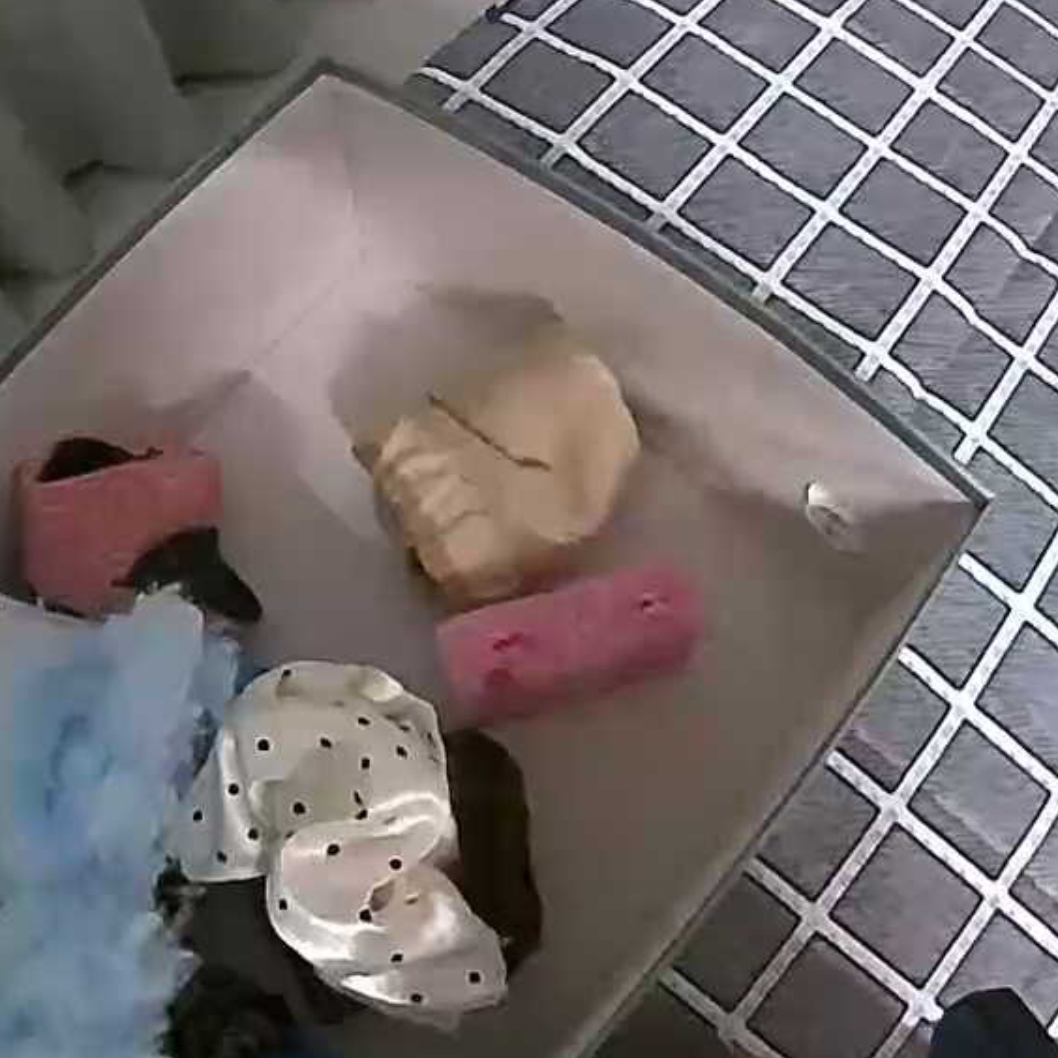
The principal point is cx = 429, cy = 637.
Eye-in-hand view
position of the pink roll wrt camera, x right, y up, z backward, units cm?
[3.1, 0.3, -28.8]
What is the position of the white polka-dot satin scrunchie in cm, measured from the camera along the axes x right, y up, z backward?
[-2.0, -3.2, -22.4]
